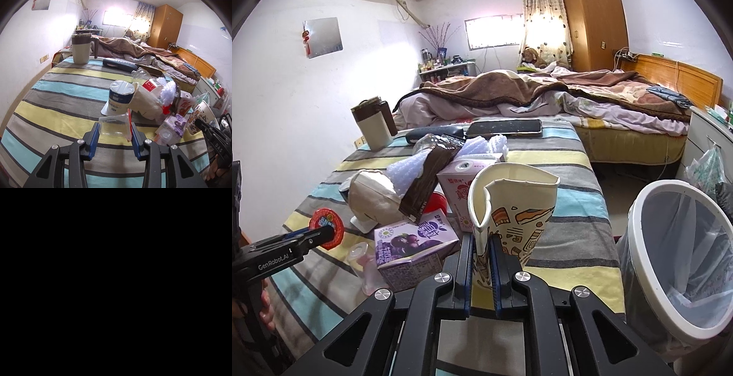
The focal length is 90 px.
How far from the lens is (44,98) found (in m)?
0.178

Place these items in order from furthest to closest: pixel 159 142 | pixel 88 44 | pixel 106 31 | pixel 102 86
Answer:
pixel 106 31
pixel 88 44
pixel 102 86
pixel 159 142

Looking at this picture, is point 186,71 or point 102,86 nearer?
point 102,86

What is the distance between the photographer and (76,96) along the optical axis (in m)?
0.204

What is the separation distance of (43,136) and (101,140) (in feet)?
0.370

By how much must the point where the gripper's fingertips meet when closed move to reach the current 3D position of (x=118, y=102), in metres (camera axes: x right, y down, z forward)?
(0.007, -0.032, 0.027)

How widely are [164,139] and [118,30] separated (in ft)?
9.782

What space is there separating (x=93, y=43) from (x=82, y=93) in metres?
0.645

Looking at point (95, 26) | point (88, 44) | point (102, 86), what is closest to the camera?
point (102, 86)

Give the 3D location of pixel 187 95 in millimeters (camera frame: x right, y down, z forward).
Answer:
(178, -15, 167)

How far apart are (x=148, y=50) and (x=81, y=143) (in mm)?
1767

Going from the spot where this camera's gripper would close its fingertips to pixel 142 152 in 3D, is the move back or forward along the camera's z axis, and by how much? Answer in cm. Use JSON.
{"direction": "back", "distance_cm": 6.5}

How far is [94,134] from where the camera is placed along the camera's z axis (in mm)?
90

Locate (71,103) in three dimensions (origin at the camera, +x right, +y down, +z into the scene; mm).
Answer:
(-100, 5, 187)

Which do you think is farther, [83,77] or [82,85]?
[83,77]

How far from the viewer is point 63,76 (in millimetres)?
256

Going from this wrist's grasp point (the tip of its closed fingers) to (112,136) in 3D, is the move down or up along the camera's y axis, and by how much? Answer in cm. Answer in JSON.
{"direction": "down", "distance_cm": 2.8}

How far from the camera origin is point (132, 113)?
0.197 meters

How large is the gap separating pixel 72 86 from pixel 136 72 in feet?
0.616

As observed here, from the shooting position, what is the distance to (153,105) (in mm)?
160

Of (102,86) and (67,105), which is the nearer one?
(67,105)

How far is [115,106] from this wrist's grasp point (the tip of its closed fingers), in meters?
0.044

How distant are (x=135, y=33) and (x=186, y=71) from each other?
217.4 centimetres

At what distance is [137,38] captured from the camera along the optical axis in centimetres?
220.8

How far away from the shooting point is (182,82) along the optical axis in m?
0.803

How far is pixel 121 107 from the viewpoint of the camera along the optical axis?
16.3 cm

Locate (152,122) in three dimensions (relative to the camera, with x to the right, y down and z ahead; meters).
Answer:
(0.085, 0.048, 0.188)
